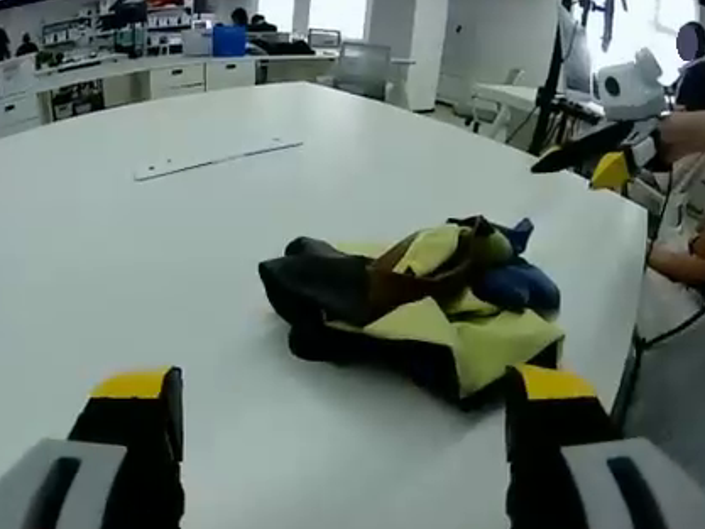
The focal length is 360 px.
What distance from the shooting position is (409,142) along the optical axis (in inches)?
26.02

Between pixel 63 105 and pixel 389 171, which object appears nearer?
pixel 389 171

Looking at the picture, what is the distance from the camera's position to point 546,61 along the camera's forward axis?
355.7 centimetres

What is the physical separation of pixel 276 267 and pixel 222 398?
0.302 ft

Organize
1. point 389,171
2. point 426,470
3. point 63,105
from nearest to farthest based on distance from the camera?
1. point 426,470
2. point 389,171
3. point 63,105

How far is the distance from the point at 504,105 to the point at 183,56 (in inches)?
97.94

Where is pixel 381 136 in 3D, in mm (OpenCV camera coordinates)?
(59, -254, 676)

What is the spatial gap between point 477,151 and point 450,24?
486.4cm

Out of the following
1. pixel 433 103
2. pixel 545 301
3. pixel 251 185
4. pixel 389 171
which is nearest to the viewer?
pixel 545 301

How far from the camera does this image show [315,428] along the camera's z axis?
0.194 m

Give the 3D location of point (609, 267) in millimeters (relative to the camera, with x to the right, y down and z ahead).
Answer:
(319, 15, 360)

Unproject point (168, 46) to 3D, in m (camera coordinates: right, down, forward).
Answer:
(-3.040, -3.498, 4.467)

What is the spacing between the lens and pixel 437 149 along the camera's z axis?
0.646 metres

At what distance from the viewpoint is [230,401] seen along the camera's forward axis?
20.1cm

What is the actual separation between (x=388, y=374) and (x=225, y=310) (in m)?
0.131

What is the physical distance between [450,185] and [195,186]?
361 mm

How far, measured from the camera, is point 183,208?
376 mm

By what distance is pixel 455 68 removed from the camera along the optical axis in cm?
443.7

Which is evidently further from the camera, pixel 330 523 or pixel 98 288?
pixel 98 288

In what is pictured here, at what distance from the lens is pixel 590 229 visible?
0.440 m

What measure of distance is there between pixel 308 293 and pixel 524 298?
0.148 metres

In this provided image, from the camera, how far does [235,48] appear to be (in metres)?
2.139
